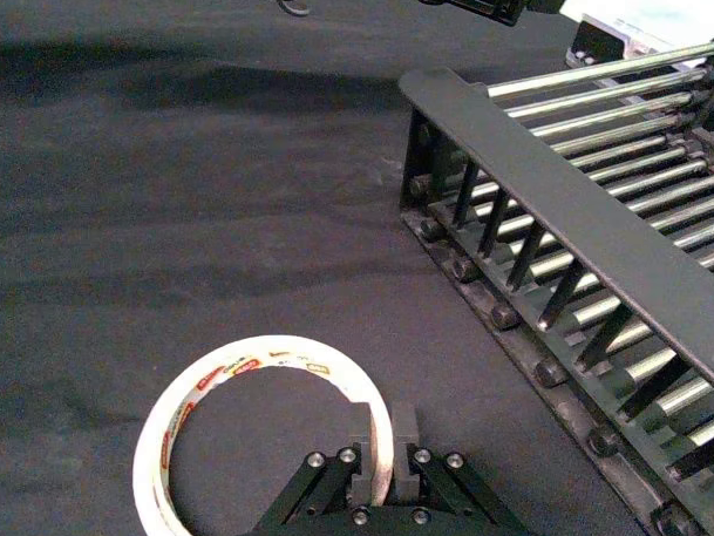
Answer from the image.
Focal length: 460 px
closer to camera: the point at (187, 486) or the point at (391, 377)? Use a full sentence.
Depth-wise, of the point at (187, 486) and the point at (391, 377), the nearer is the point at (187, 486).
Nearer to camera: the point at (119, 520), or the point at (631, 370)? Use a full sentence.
Measured from the camera, the closer of the point at (119, 520) and the point at (631, 370) is the point at (119, 520).
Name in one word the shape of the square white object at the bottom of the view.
Ring
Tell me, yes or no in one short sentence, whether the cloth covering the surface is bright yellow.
No, the cloth is dark.
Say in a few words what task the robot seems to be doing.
Gripping a tape roll
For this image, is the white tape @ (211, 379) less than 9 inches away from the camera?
Yes.
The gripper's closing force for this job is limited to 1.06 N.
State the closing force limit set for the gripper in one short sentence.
The closing force limit is 1.06 N.
